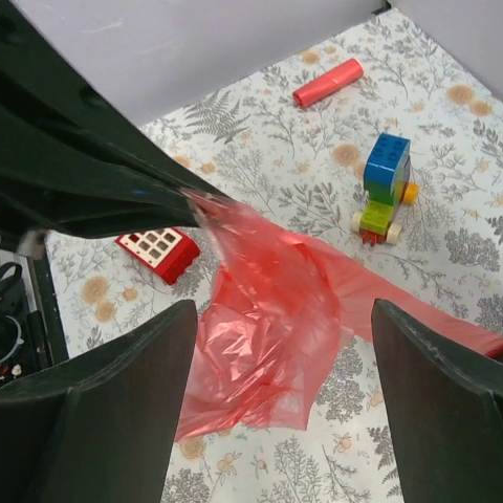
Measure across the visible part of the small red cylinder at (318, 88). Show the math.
Actual span ≈ 12.0 cm
Edges: (296, 102), (359, 65)
Apparent span = √((359 − 296)² + (102 − 65)²) = 73 px
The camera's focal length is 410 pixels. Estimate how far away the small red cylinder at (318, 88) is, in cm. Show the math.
Distance from the camera = focal length × actual span / apparent span = 410 × 12.0 / 73 = 67.4 cm
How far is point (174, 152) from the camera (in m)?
0.658
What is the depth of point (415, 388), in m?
0.101
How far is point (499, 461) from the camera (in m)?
0.061
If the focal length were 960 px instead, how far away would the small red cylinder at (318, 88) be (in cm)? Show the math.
Distance from the camera = focal length × actual span / apparent span = 960 × 12.0 / 73 = 157.8 cm
